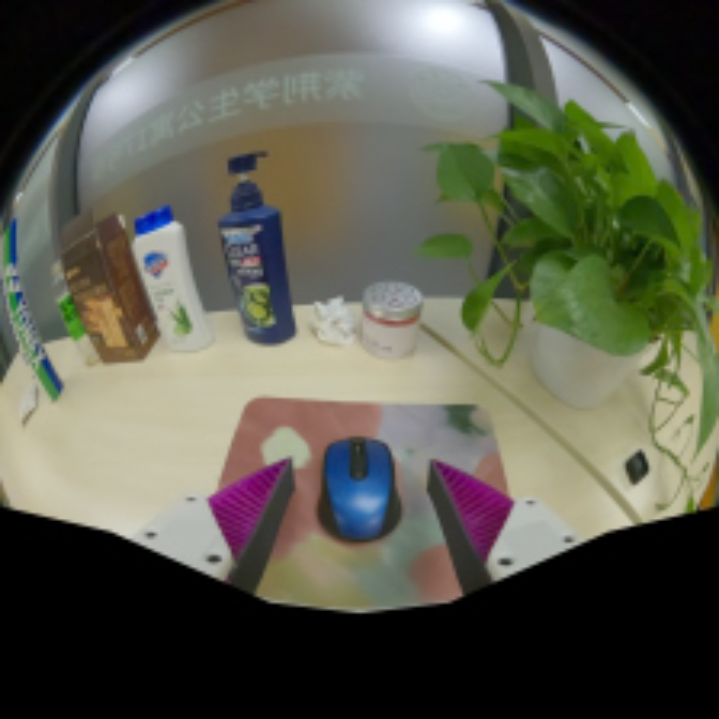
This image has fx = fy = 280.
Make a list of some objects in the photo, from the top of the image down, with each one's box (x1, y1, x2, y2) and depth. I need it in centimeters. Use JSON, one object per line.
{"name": "dark blue pump bottle", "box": [218, 151, 295, 343], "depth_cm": 25.4}
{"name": "white bottle", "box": [132, 205, 215, 353], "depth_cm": 24.4}
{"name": "glass jar with lid", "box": [363, 282, 424, 360], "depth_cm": 29.7}
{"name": "crumpled white tissue", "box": [311, 299, 356, 347], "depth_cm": 35.2}
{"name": "colorful mouse pad", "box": [218, 398, 507, 610], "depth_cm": 16.3}
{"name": "blue computer mouse", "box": [318, 437, 401, 542], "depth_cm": 17.2}

